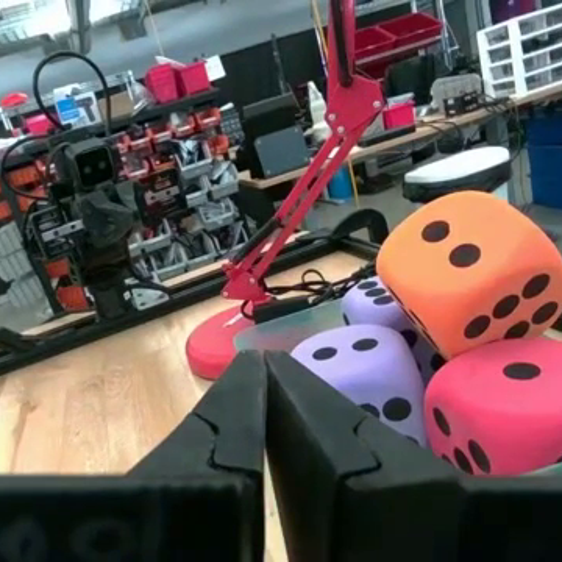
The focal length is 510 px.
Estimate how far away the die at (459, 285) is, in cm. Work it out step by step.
True size ≈ 8.2 cm
Edge pixels: (415, 322), (536, 225)
Size in the image = √((536 - 415)² + (322 - 225)²) = 155 px
Distance = focal length × true size / size in the image = 510 × 8.2 / 155 = 27.0 cm
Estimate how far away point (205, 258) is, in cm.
229.8
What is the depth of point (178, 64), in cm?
216.7
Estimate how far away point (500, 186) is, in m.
2.120
